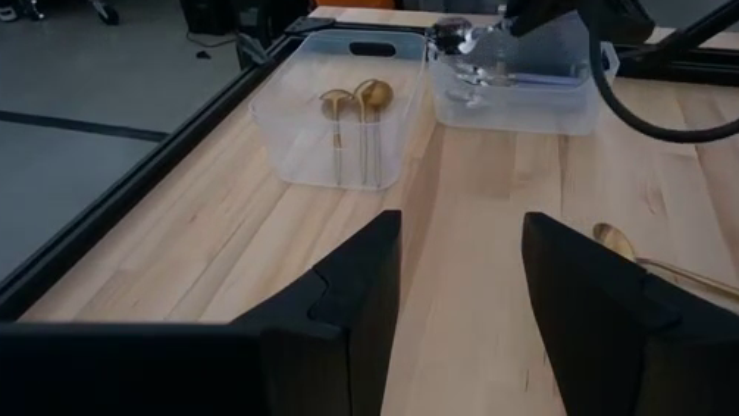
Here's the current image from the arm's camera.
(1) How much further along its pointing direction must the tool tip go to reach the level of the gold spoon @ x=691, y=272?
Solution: Approximately 9 inches.
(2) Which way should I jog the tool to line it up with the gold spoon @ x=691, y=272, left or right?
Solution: I'm going with right.
